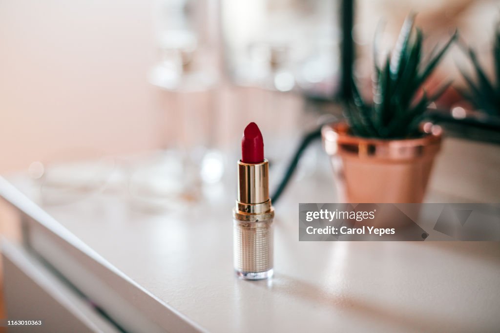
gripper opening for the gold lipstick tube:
2.1 cm
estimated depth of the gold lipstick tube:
40.8 cm
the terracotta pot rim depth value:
45.6 cm
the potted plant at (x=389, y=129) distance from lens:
47.3 cm
